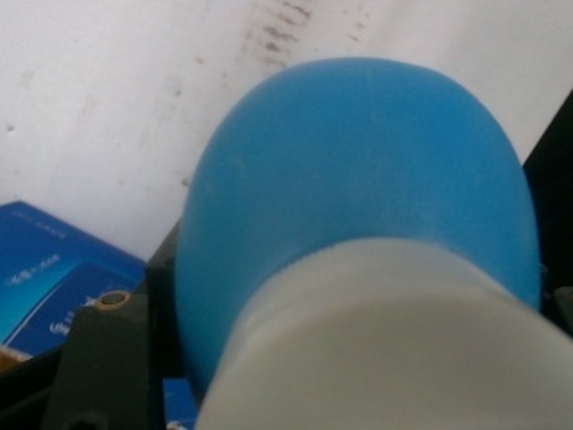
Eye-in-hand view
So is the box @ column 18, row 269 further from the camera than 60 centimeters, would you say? Nope
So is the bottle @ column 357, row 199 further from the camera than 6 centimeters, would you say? Yep
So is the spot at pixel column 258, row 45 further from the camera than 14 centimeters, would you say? Yep
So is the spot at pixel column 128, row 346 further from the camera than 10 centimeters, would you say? Nope
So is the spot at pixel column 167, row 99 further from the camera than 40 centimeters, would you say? Nope
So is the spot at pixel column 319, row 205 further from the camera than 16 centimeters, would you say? Nope
